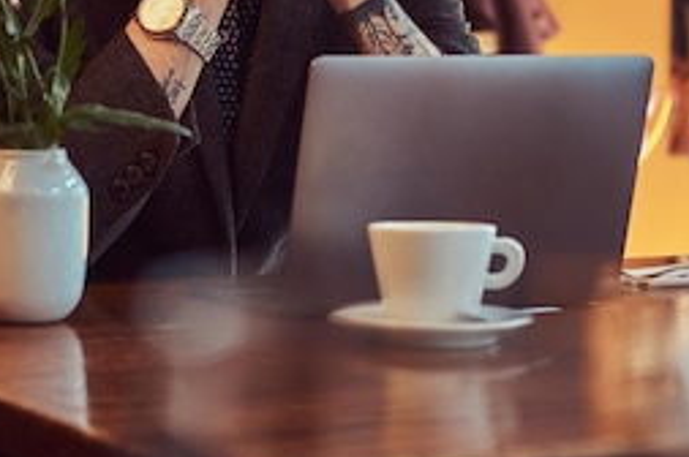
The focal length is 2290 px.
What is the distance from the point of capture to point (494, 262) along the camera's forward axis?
5.72 ft

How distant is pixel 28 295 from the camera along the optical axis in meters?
1.61

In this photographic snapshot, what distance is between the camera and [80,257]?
1640mm

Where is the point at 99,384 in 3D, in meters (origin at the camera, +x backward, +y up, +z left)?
(-1.32, -0.09, 0.14)

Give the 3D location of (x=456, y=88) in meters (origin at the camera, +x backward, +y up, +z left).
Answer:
(-1.60, 0.10, -0.08)

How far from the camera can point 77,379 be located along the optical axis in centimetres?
134

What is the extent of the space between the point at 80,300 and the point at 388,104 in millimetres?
315

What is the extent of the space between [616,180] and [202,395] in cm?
49

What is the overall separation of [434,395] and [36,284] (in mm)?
437

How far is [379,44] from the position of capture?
2.23 meters

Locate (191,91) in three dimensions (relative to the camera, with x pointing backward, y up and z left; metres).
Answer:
(-2.08, 0.13, 0.14)

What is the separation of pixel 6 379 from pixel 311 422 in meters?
0.26

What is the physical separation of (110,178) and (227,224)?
0.80 feet

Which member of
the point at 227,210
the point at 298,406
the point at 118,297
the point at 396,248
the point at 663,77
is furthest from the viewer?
the point at 663,77

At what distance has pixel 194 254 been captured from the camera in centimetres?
219

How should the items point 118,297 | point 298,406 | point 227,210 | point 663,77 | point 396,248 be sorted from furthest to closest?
1. point 663,77
2. point 227,210
3. point 118,297
4. point 396,248
5. point 298,406

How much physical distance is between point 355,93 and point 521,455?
55 cm

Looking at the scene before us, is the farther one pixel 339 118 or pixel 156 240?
pixel 156 240

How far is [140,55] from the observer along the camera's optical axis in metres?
2.02

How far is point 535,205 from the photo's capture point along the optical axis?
1.66 metres

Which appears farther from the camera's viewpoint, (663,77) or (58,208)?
(663,77)

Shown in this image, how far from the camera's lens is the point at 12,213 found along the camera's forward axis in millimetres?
1613

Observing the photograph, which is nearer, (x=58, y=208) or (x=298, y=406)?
(x=298, y=406)
